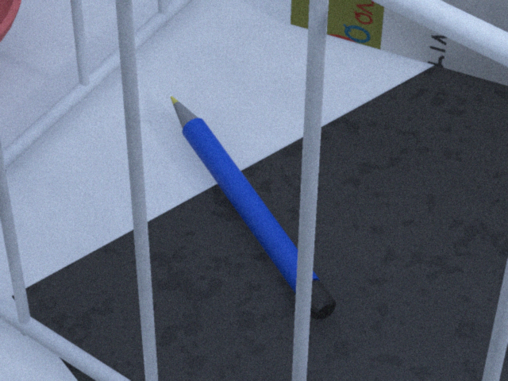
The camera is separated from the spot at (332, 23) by 603mm.
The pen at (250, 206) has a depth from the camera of 543mm.
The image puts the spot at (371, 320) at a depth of 524mm.
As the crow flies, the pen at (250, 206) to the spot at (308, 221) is 169mm.
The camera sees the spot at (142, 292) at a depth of 448mm.
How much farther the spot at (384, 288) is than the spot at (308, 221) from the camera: 157mm.
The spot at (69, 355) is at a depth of 506mm.
